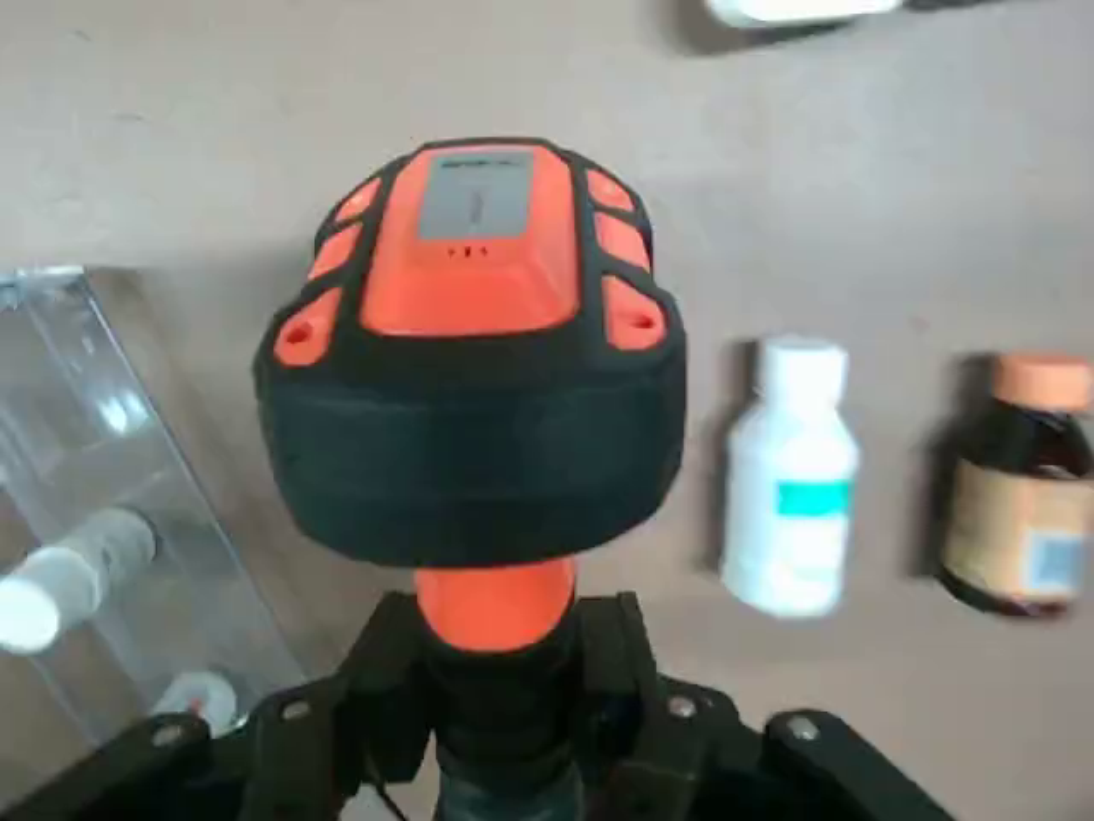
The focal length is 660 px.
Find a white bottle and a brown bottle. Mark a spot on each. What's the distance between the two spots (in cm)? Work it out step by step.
White bottle: pixel (785, 479), depth ~ 23.6 cm
Brown bottle: pixel (1019, 486), depth ~ 24.2 cm
Difference in the image plane ~ 9.0 cm
Depth difference = 24.2 - 23.6 = 0.6 cm
Total distance = sqrt(difference in the image plane**2 + depth difference**2) = sqrt(9.0**2 + 0.6**2) = 9.0 cm
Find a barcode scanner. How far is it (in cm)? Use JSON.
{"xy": [472, 341], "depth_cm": 8.0}
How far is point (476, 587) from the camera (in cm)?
10.3
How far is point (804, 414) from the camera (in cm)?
23.7
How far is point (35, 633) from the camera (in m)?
0.225
